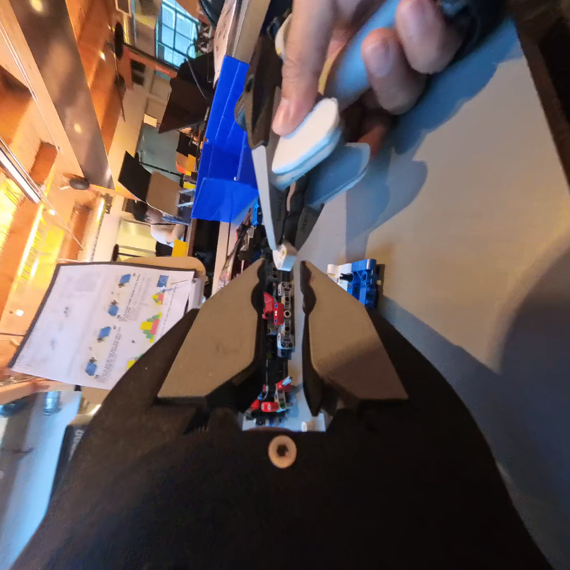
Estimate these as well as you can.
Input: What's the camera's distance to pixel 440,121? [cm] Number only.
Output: 13.8
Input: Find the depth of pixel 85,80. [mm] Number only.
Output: 3797
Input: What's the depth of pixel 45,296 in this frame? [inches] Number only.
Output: 25.6
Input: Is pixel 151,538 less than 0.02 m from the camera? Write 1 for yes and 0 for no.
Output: 0
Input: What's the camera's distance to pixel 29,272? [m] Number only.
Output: 4.710
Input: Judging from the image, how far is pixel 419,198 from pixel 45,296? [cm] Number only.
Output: 89.4
